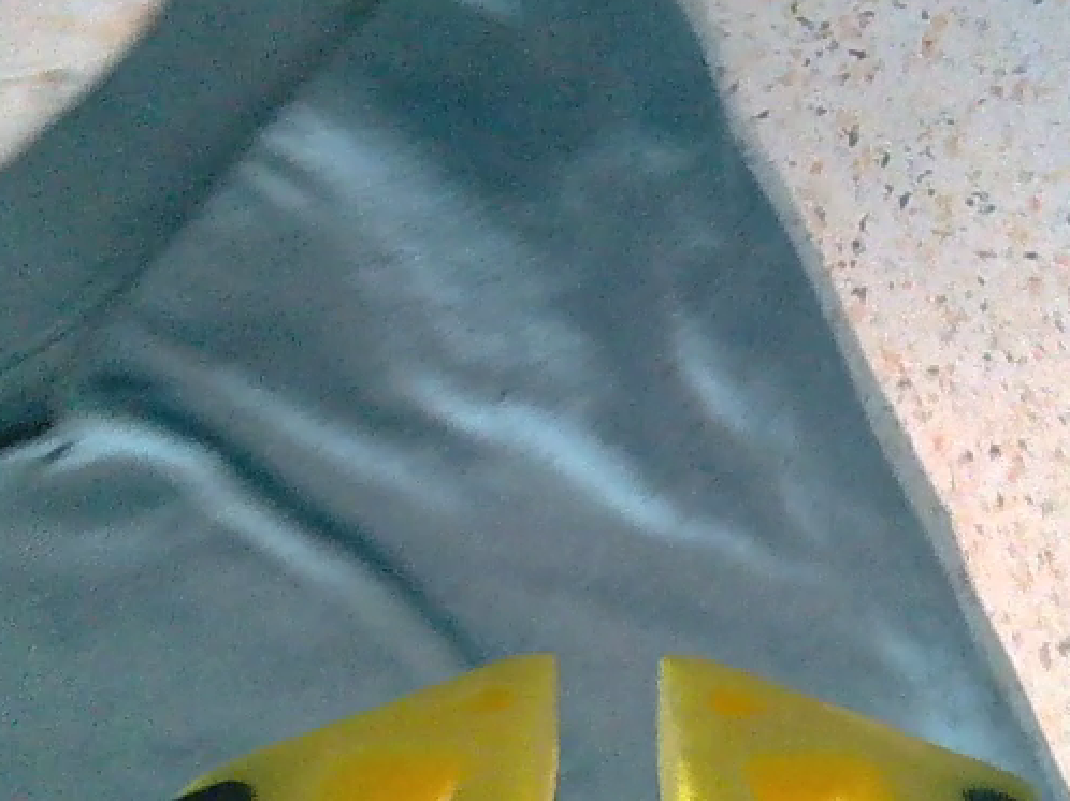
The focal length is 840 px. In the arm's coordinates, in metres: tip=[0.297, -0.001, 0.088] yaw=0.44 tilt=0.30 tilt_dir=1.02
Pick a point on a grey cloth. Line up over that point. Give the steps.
Grey cloth: pixel (469, 383)
Spot straight below the gripper: (514, 464)
Error right in the image ≈ -0.008 m
Error up in the image ≈ 0.016 m
Image right, in the arm's axes = (cos(yaw), sin(yaw)) = (cos(0.44), sin(0.44)) = (0.905, 0.426)
Image up, in the arm's axes = (-sin(yaw), cos(yaw)) = (-0.426, 0.905)
Move = error right × image right + error up × image up = -0.008 × (0.905, 0.426) + 0.016 × (-0.426, 0.905) = (-0.014, 0.011) m
Goal = tip + move = (0.297, -0.001) + (-0.014, 0.011) = (0.283, 0.010) m
Length of the move = √((-0.014)² + 0.011²) = 0.018 m
Lined up to begin with (within 0.02 m)? 0.018 < 0.02, so yes
